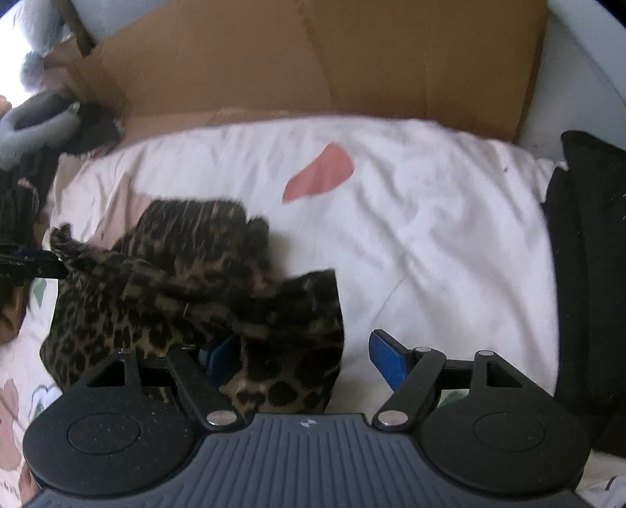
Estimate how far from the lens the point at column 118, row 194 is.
approximately 302 mm
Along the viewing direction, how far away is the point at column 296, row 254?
approximately 225 mm
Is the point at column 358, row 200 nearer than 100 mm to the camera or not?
no
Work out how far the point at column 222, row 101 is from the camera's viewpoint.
approximately 359 mm
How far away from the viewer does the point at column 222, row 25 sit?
approximately 241 mm
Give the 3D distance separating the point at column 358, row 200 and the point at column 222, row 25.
approximately 263 mm
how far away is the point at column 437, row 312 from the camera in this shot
approximately 176 mm
